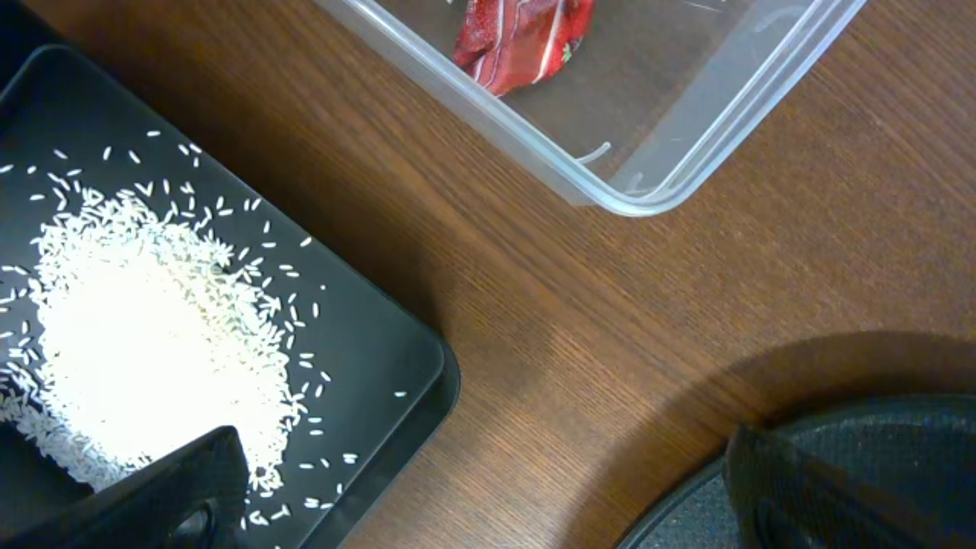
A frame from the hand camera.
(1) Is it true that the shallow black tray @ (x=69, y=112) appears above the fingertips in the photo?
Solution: Yes.
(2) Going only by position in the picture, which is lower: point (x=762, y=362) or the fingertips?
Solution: The fingertips are lower in the picture.
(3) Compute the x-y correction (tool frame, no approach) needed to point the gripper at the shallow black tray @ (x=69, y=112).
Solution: 202 millimeters left and 39 millimeters up.
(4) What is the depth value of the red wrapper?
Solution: It's roughly 216 millimeters from the lens.
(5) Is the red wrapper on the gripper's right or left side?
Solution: Looks like right.
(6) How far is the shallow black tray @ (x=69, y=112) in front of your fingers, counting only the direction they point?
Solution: Around 175 millimeters forward.
